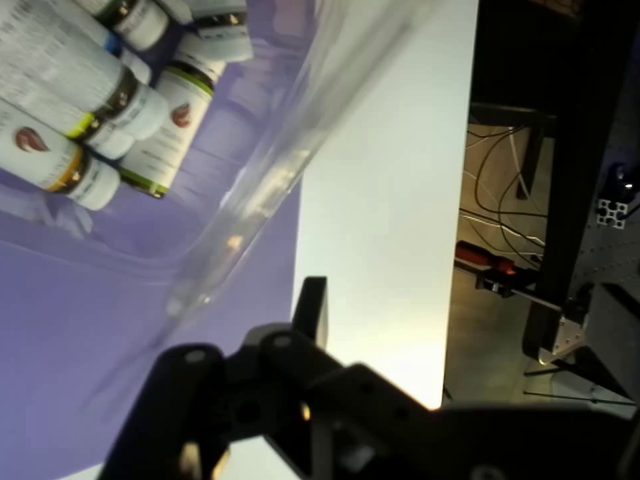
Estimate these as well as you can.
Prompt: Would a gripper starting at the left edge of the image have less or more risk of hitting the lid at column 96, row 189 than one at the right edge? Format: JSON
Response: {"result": "more"}

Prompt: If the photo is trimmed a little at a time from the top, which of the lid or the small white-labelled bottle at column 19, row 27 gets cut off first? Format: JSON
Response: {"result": "the small white-labelled bottle"}

